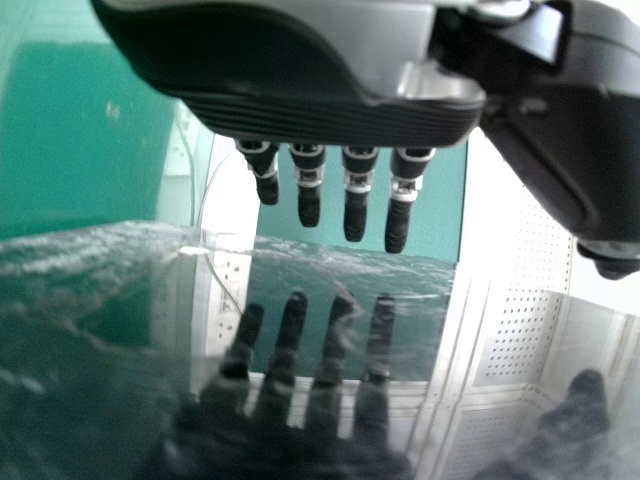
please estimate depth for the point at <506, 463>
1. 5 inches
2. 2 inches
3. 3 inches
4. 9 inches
2

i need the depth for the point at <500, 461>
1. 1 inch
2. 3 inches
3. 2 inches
3

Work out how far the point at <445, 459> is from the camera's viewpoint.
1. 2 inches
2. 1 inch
1

